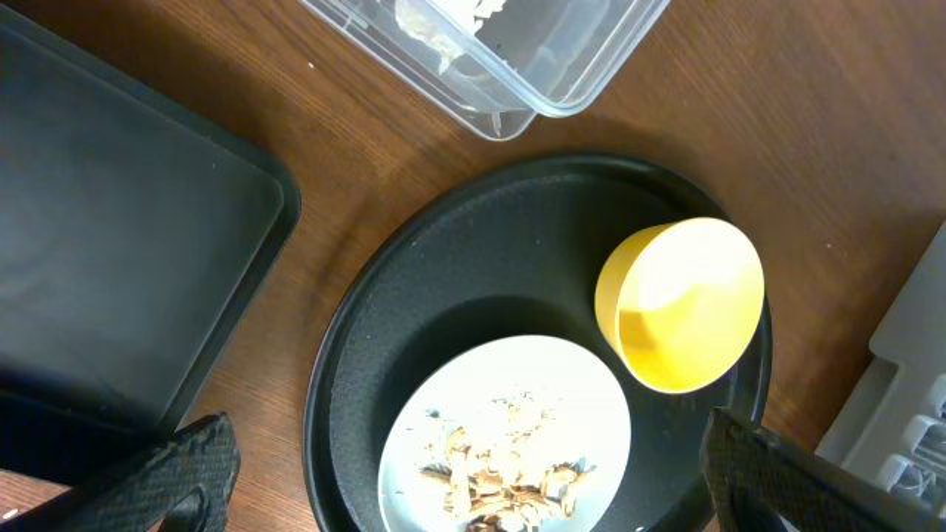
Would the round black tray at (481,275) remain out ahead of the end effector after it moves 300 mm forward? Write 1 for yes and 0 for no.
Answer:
0
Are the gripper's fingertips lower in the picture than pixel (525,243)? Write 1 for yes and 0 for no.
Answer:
1
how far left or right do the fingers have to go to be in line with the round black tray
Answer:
right by 5 mm
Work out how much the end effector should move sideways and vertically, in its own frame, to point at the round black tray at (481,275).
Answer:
right by 5 mm, down by 73 mm
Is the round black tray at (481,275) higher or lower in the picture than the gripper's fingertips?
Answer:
higher
